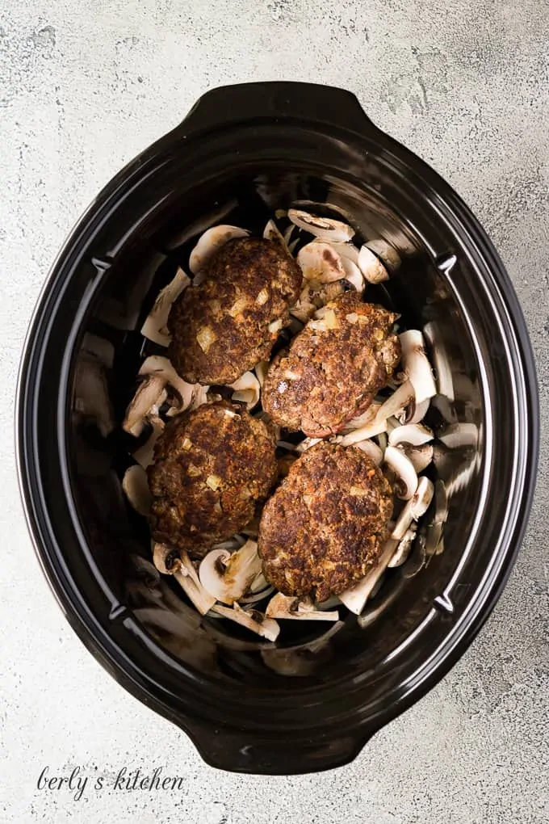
20 cm: is the ground beef patty at (210, 476) wider than that? -> No.
how far apart the ground beef patty at (210, 476) and the browned beef patty at (325, 523)
Give it in centimeters. -> 7.0 cm.
Would you mind estimating how wide the browned beef patty at (325, 523) is, in centimeters? -> 9.0 cm.
Next: overall length of the slow cooker handle at (277, 107). Give it in centimeters. -> 8.6 cm.
Would the oval black pot make it through a 10 cm-wide passage? -> No.
